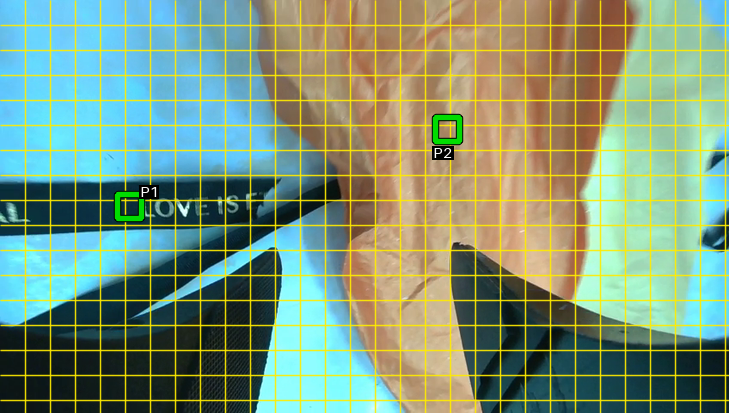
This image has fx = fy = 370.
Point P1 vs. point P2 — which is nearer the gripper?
Point P2
